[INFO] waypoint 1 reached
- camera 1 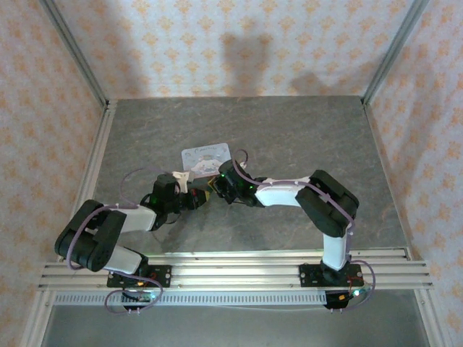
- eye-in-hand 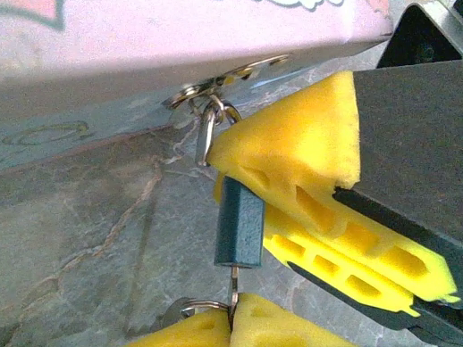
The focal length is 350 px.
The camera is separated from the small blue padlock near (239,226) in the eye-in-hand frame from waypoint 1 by 3.4 in.
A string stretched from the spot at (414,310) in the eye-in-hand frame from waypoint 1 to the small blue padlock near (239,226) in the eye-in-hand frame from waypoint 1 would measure 2.1 in.
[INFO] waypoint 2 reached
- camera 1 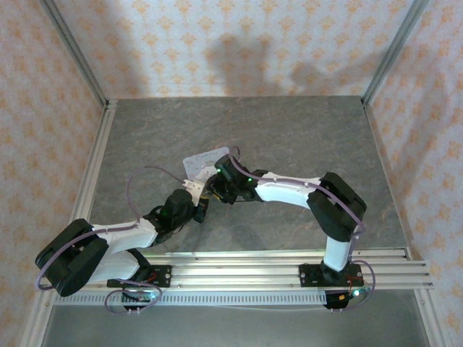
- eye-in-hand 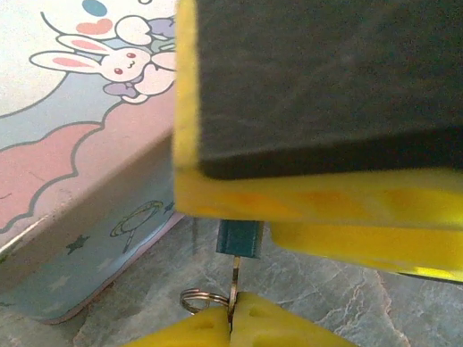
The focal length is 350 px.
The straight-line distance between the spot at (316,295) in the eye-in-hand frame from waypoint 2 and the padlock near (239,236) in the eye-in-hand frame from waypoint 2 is 3.1 in.
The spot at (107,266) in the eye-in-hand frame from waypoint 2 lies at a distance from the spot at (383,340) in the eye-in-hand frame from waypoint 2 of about 4.4 in.
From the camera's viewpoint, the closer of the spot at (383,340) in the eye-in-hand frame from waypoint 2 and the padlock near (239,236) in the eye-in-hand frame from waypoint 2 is the padlock near (239,236) in the eye-in-hand frame from waypoint 2.
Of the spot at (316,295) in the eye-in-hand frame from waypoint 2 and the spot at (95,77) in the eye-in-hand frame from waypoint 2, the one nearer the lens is the spot at (95,77) in the eye-in-hand frame from waypoint 2.
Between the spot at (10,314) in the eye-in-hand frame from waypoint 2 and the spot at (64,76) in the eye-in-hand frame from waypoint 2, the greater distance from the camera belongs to the spot at (10,314) in the eye-in-hand frame from waypoint 2.
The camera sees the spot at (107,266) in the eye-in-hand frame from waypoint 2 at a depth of 4.6 in.
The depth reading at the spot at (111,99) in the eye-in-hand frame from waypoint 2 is 3.4 in.
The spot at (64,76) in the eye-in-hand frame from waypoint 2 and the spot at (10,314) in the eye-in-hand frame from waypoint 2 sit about 3.6 in from each other.
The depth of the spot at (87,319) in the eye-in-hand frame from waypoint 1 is 4.0 in.
